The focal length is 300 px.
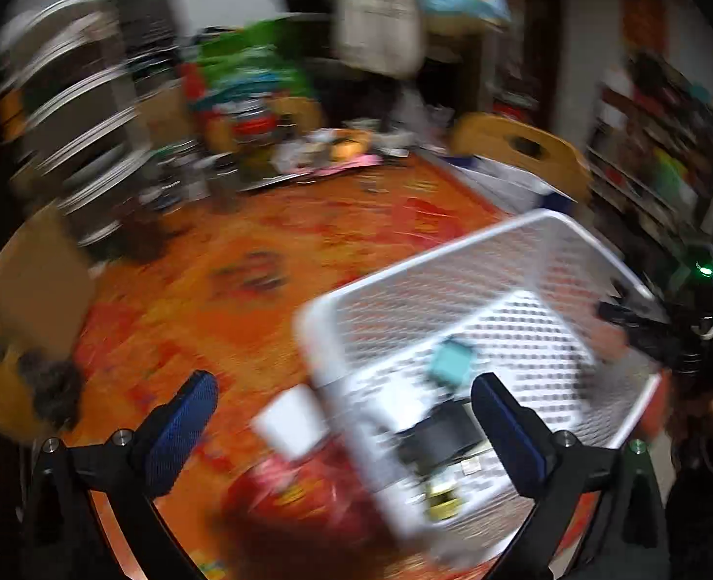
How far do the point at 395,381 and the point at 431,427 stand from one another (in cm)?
7.8

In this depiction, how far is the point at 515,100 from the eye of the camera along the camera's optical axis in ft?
5.110

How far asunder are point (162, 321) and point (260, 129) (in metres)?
0.425

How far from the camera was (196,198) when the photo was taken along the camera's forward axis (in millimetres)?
586

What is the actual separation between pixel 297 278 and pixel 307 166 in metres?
0.303

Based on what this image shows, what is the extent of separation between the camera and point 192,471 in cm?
23.3

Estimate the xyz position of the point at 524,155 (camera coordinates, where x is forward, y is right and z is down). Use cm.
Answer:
(65.6, 46.0, -36.1)

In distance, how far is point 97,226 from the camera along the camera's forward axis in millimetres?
445

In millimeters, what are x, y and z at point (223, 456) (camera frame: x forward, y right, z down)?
(248, -133, 171)

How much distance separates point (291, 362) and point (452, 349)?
0.571ft

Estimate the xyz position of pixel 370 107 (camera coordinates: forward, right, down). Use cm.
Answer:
(93.6, 5.8, -65.6)

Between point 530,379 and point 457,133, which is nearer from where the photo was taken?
point 530,379

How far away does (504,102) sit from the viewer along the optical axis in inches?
63.77

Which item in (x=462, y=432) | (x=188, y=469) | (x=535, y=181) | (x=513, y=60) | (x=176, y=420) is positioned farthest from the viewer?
(x=513, y=60)

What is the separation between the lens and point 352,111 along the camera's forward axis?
1015 millimetres

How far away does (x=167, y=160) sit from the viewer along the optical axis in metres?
0.520

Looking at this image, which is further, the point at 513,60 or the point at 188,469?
the point at 513,60

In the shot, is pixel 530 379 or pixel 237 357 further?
pixel 237 357

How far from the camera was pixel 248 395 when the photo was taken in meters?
0.296

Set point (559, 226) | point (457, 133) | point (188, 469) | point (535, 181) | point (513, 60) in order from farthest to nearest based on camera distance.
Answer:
point (513, 60) > point (457, 133) > point (535, 181) > point (559, 226) > point (188, 469)

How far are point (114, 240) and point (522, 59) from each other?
101.64 inches

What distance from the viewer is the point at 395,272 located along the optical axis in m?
0.241

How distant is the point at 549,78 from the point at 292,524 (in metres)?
3.336
